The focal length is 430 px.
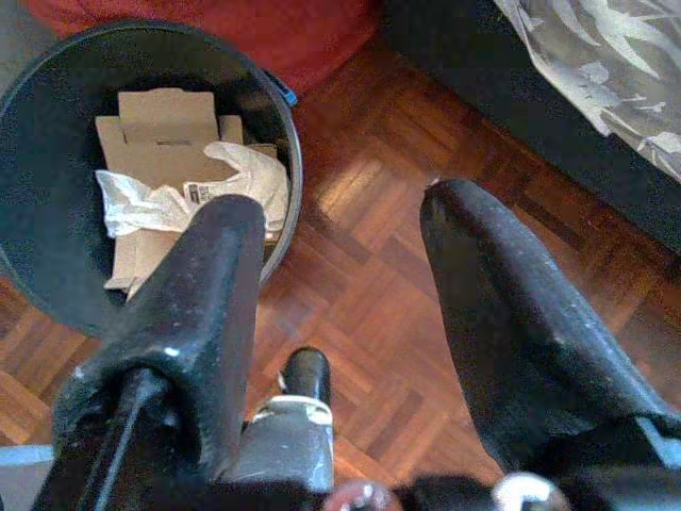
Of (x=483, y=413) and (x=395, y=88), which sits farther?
(x=395, y=88)

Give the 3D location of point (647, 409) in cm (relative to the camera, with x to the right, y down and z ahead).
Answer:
(4.0, 2.0, 5.5)

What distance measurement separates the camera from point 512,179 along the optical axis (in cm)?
68.6

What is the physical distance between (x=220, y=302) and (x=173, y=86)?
18.71 inches

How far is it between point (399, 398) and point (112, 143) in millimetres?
521

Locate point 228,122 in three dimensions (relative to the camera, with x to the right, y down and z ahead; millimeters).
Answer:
(-127, -149, 498)

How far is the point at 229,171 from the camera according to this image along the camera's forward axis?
0.52 m

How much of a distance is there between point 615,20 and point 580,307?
1.481 feet

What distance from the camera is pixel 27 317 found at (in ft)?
2.15

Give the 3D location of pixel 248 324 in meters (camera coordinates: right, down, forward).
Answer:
(-0.016, 0.013, 0.079)

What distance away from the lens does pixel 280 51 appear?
528 millimetres

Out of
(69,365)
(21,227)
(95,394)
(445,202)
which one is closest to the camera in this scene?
(95,394)

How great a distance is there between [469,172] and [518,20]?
0.27 metres

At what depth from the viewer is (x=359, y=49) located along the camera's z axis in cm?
67.1

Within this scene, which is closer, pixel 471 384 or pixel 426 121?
pixel 471 384

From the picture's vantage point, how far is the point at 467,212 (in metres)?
0.08

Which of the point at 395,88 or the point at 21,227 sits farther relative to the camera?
the point at 395,88

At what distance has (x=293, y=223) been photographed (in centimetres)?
45.1

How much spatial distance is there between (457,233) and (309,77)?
586 mm

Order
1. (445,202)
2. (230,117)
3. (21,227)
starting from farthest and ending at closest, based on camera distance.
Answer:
(230,117)
(21,227)
(445,202)

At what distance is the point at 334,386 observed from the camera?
657 millimetres

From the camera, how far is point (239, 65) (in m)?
0.41

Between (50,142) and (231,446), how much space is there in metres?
0.47
